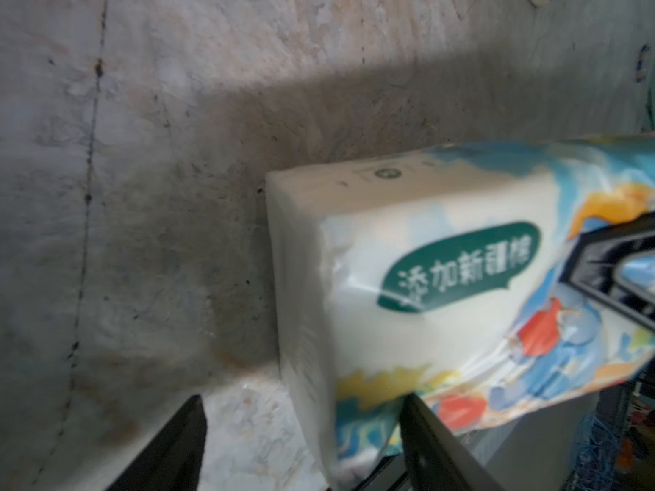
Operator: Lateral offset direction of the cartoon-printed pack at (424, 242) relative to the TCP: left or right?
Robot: Right.
